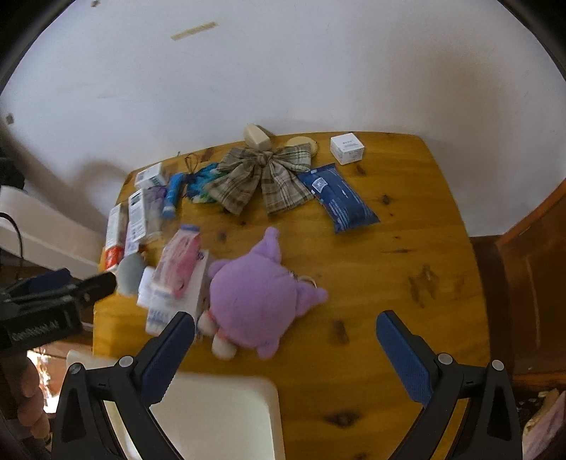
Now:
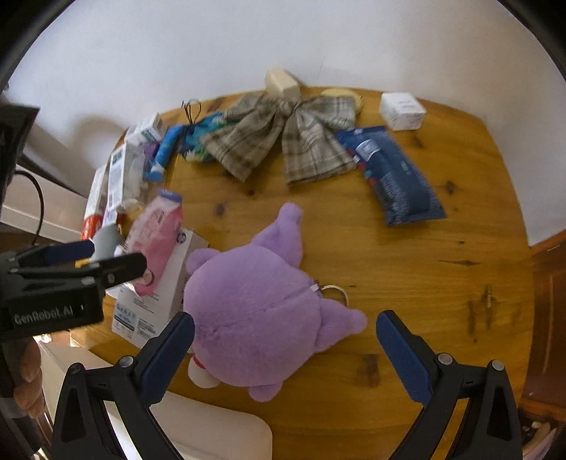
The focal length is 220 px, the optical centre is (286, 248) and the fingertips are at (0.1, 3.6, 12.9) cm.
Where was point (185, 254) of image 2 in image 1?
[205, 266]
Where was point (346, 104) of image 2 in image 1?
[304, 152]
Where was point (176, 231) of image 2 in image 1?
[197, 251]
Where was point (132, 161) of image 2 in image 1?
[150, 203]
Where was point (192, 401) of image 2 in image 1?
[210, 376]
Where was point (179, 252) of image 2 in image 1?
[200, 265]
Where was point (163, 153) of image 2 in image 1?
[172, 196]
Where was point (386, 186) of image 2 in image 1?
[332, 208]
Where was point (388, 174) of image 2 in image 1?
[333, 200]
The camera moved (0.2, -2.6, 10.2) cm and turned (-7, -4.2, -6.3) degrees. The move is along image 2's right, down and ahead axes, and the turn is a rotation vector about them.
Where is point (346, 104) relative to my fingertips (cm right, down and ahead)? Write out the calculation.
In image 1: (304, 152)
Lens distortion: too large to triangulate
Depth: about 21.6 cm
Right of the camera: about 7.2 cm
Down from the camera: about -17.4 cm
Offset = (right, down, depth) - fingertips = (7.2, -17.4, 21.6) - (0.1, 3.6, 12.9) = (7.1, -21.0, 8.7) cm
Between the fingers? no
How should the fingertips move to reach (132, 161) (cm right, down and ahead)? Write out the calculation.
In image 1: (150, 203)
Lens distortion: too large to triangulate
Depth: about 21.8 cm
Right of the camera: about -20.1 cm
Down from the camera: about -11.4 cm
Offset = (right, down, depth) - fingertips = (-20.1, -11.4, 21.8) - (0.1, 3.6, 12.9) = (-20.2, -15.0, 8.9) cm
Between the fingers? no
